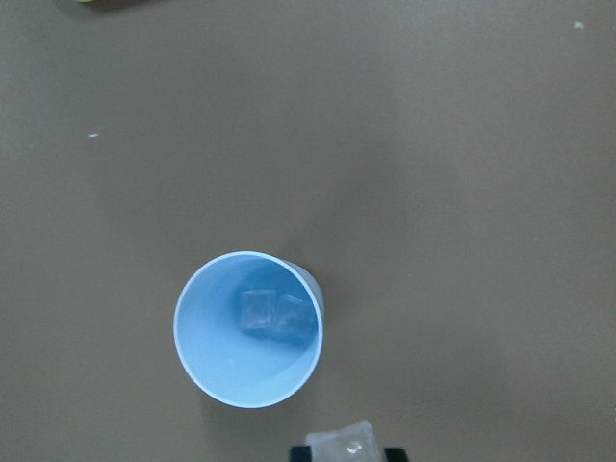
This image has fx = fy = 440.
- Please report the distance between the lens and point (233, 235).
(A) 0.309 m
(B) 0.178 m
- (A) 0.309 m
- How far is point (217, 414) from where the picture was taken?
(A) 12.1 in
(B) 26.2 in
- (A) 12.1 in
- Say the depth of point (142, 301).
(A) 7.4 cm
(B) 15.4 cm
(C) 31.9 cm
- (C) 31.9 cm
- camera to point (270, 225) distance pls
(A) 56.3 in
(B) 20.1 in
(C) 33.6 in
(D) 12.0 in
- (D) 12.0 in
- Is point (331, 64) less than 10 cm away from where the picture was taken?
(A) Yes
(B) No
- (B) No
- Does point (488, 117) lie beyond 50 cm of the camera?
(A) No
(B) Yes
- (A) No
